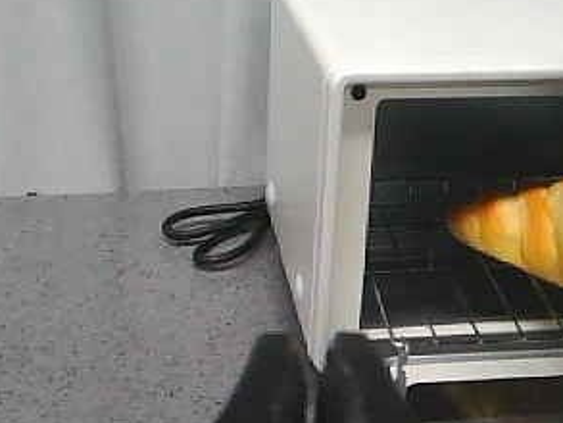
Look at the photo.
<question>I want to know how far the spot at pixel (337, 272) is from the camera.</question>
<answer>Its depth is about 50.1 cm.</answer>
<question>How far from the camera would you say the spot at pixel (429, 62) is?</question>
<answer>Estimated at 45.9 cm.</answer>
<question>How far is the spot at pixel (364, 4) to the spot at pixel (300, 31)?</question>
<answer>The distance is about 5.2 cm.</answer>
